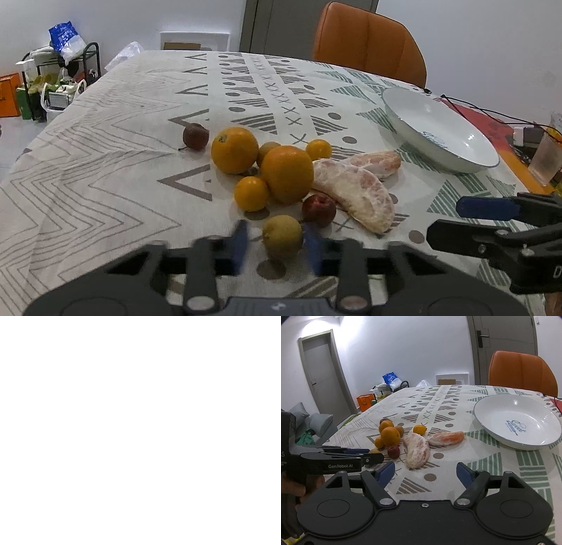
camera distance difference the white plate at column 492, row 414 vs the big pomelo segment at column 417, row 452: 0.06 m
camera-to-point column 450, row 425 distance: 0.29 m
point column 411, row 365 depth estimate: 1.75 m
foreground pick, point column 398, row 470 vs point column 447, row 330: point column 398, row 470
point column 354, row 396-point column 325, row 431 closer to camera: point column 325, row 431
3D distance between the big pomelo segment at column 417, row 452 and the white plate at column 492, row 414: 0.19 m
